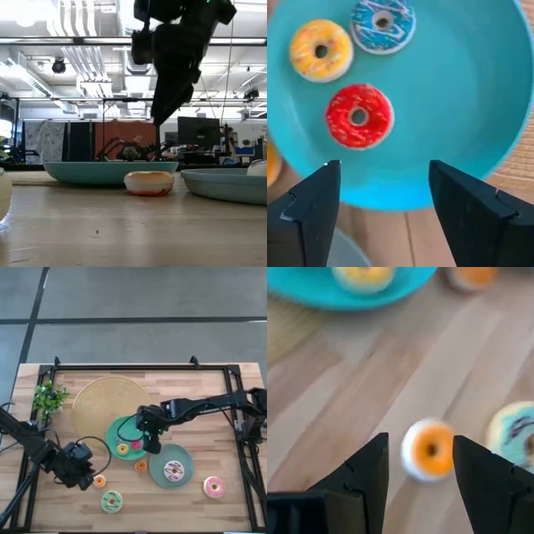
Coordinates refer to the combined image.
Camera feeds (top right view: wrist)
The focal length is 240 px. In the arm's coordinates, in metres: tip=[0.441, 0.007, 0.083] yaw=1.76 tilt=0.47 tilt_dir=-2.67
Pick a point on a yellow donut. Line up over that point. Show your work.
Yellow donut: at (322, 50)
Where the gripper would land: (395, 166)
Gap right in the picture ~ -0.054 m
Gap up in the picture ~ 0.089 m
Picture right, in the arm's axes = (cos(yaw), sin(yaw)) = (cos(1.76), sin(1.76)) = (-0.188, 0.982)
Picture up, in the arm's axes = (-sin(yaw), cos(yaw)) = (-0.982, -0.188)
Move = gap right * picture right + gap up * picture up = -0.054 * (-0.188, 0.982) + 0.089 * (-0.982, -0.188) = (-0.077, -0.070) m
Goal = tip + move = (0.441, 0.007) + (-0.077, -0.070) = (0.364, -0.063) m
Distance to move = sqrt((-0.077)**2 + (-0.070)**2) = 0.104 m
Lined up before moving (within 0.02 m)? 0.104 >= 0.02, so no
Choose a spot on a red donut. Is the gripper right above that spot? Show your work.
Red donut: at (358, 117)
Where the gripper would land: (395, 166)
Gap right in the picture ~ -0.026 m
Gap up in the picture ~ 0.038 m
Picture right, in the arm's axes = (cos(yaw), sin(yaw)) = (cos(1.76), sin(1.76)) = (-0.188, 0.982)
Picture up, in the arm's axes = (-sin(yaw), cos(yaw)) = (-0.982, -0.188)
Move = gap right * picture right + gap up * picture up = -0.026 * (-0.188, 0.982) + 0.038 * (-0.982, -0.188) = (-0.032, -0.033) m
Goal = tip + move = (0.441, 0.007) + (-0.032, -0.033) = (0.409, -0.026) m
Distance to move = sqrt((-0.032)**2 + (-0.033)**2) = 0.046 m
Lined up (within 0.02 m)? 0.046 >= 0.02, so no
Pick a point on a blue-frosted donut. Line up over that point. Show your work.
Blue-frosted donut: at (383, 24)
Where the gripper would land: (395, 166)
Gap right in the picture ~ -0.007 m
Gap up in the picture ~ 0.109 m
Picture right, in the arm's axes = (cos(yaw), sin(yaw)) = (cos(1.76), sin(1.76)) = (-0.188, 0.982)
Picture up, in the arm's axes = (-sin(yaw), cos(yaw)) = (-0.982, -0.188)
Move = gap right * picture right + gap up * picture up = -0.007 * (-0.188, 0.982) + 0.109 * (-0.982, -0.188) = (-0.106, -0.027) m
Goal = tip + move = (0.441, 0.007) + (-0.106, -0.027) = (0.335, -0.020) m
Distance to move = sqrt((-0.106)**2 + (-0.027)**2) = 0.109 m
Lined up before moving (within 0.02 m)? 0.109 >= 0.02, so no
